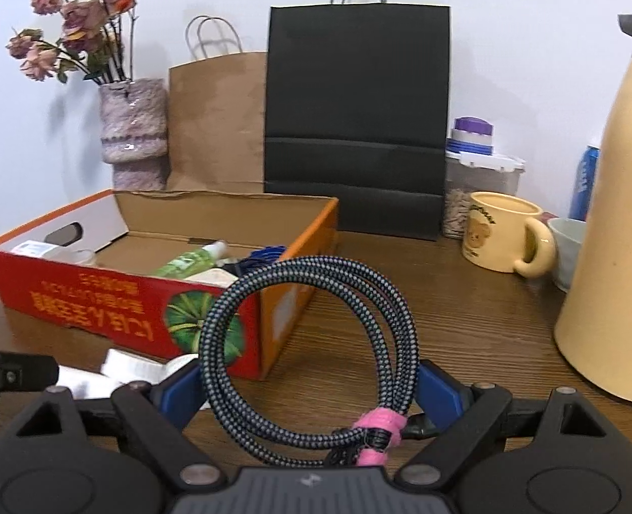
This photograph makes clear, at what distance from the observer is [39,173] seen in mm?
808

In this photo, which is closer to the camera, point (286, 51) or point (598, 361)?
point (598, 361)

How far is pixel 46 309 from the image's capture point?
10.72 inches

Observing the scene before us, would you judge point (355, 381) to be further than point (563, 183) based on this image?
No

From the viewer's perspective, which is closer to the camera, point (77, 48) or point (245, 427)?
point (245, 427)

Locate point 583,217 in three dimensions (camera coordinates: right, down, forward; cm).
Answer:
(42.7, -6.9, 48.7)

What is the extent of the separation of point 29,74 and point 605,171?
784 millimetres

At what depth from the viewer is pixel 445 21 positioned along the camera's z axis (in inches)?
15.33

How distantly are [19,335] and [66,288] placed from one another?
0.287 ft

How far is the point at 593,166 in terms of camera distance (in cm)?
45.2

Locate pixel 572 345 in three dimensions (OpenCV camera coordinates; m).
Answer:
(0.204, 0.067, 0.240)

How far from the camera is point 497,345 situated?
274mm

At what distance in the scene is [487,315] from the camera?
316mm

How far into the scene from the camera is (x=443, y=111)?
1.420 ft

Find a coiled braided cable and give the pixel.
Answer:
(311,315)

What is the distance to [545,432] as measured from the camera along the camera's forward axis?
62 mm

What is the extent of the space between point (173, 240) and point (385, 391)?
417 mm

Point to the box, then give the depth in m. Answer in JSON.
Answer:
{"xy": [110, 300], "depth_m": 0.239}

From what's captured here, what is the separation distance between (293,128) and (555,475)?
0.505 m
